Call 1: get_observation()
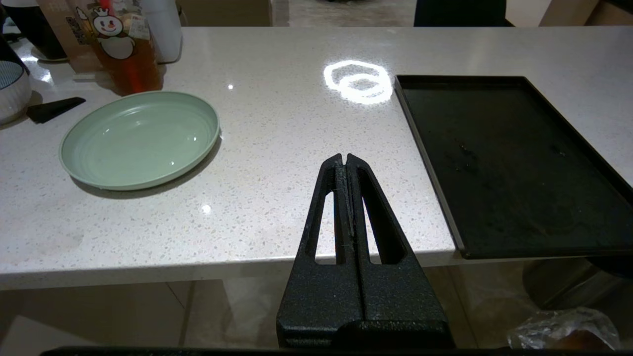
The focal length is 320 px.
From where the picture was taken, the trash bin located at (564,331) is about 80.8 cm away.
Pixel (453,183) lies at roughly 41.6 cm from the camera.
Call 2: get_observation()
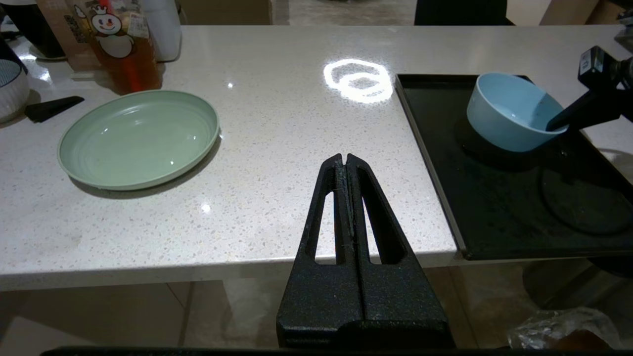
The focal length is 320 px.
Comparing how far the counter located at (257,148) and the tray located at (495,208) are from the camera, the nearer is the tray.
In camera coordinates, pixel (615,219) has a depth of 38.2 cm.
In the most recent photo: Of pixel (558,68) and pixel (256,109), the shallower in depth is pixel (256,109).
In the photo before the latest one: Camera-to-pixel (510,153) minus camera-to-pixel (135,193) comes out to 6.3 cm.
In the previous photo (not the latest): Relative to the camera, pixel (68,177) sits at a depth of 41.3 cm.
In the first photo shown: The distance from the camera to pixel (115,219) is 37.2 cm.
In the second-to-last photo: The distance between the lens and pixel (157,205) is 38.7 cm.
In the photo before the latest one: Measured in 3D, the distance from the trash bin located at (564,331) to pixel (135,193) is 100.8 cm.
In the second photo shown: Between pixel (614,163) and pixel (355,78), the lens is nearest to pixel (614,163).
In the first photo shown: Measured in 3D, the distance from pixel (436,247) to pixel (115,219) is 36.5 cm.
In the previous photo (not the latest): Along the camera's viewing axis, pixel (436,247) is 35.2 cm out.
